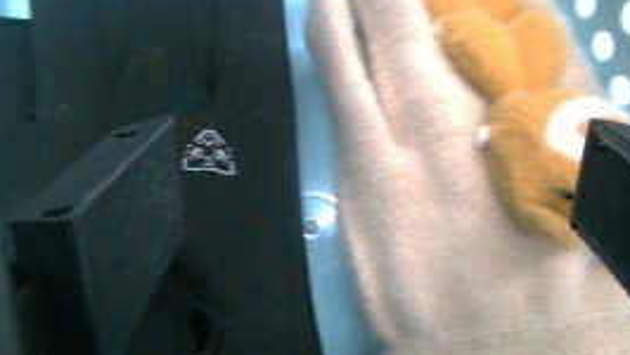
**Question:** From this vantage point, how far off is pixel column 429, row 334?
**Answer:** roughly 0.128m

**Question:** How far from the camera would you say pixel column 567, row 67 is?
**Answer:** roughly 0.146m

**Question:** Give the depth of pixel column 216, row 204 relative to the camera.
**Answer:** roughly 0.144m

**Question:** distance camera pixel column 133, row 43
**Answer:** roughly 0.154m

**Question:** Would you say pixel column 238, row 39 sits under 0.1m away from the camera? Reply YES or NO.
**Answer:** NO

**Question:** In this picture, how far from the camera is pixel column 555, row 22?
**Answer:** roughly 0.145m

